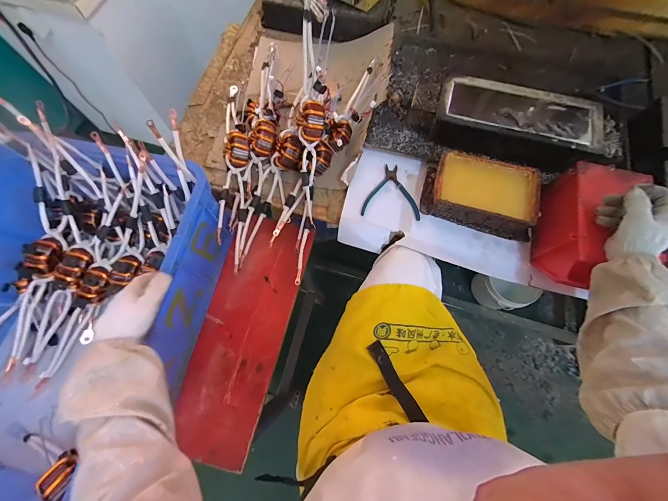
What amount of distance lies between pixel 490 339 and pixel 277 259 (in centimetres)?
112.1

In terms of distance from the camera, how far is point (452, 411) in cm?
46.4

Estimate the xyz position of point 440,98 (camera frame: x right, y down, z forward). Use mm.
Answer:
(237, -338, 629)

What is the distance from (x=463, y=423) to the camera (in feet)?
1.507

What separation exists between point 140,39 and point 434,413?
1493 millimetres

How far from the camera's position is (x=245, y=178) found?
2.160 ft

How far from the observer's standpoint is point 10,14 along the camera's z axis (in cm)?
93.0

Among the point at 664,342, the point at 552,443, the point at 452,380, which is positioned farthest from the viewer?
the point at 552,443

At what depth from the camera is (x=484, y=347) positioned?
1281mm

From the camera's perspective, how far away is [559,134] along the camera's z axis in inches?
23.44

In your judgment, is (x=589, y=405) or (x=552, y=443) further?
(x=552, y=443)

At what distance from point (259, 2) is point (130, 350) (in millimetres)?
1019

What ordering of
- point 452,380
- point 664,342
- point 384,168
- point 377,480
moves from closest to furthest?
1. point 377,480
2. point 664,342
3. point 452,380
4. point 384,168

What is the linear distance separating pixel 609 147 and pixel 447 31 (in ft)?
1.842

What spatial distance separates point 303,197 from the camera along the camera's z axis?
2.147 ft

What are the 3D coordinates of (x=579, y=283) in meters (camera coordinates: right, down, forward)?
(0.423, 0.056, 0.488)

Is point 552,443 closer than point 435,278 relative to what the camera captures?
No

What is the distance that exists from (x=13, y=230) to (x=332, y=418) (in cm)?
76.4

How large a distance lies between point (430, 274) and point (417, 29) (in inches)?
29.81

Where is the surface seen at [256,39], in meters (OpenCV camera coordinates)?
(-0.229, -0.619, 0.833)

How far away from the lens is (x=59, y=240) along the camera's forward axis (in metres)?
0.567

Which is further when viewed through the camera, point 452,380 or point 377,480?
point 452,380

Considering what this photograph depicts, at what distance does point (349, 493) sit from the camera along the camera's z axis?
233mm
